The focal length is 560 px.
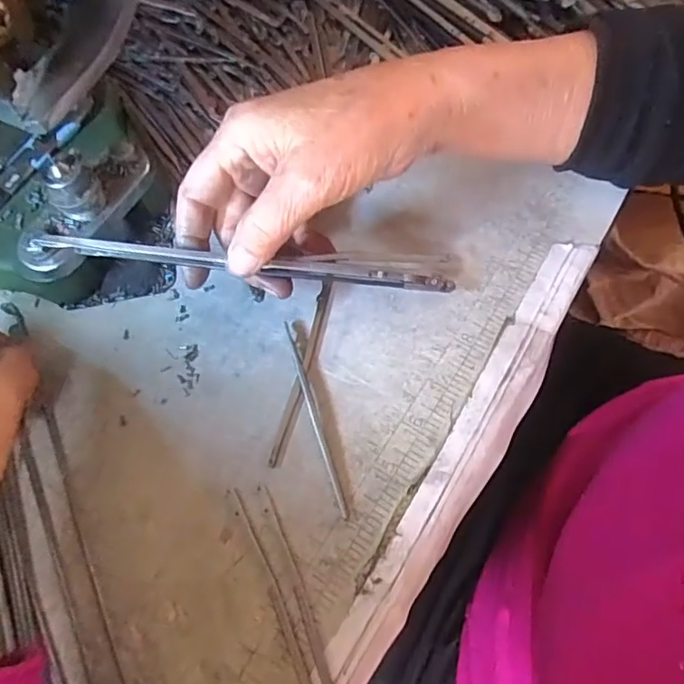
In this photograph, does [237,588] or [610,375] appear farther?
[610,375]

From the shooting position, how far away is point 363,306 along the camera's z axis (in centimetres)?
28.6

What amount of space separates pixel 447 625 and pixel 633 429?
17.7 centimetres

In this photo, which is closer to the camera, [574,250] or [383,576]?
[383,576]

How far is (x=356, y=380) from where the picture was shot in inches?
10.73

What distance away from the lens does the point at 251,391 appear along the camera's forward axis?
0.891ft

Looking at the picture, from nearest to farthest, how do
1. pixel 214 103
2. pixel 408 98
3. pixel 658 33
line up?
pixel 408 98
pixel 658 33
pixel 214 103

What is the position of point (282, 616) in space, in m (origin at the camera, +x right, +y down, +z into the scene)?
(-0.025, 0.116, 0.236)

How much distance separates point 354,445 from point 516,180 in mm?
176

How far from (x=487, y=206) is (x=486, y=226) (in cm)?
1.3

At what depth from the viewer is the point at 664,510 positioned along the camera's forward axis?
0.223 m

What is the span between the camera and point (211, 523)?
0.249 meters

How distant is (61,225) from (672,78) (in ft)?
0.961

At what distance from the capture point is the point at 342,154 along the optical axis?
0.737ft

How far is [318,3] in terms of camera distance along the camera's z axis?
0.361 meters

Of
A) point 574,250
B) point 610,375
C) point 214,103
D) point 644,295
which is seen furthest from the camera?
point 644,295

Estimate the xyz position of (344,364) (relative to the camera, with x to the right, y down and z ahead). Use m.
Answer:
(0.001, 0.011, 0.276)

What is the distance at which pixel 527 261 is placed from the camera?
0.968 ft

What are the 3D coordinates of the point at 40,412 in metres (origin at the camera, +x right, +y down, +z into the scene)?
(-0.146, 0.034, 0.271)

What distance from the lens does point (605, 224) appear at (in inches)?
11.84

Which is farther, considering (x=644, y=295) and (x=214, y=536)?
(x=644, y=295)

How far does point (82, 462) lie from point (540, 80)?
271 millimetres

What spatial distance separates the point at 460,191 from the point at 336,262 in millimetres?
95
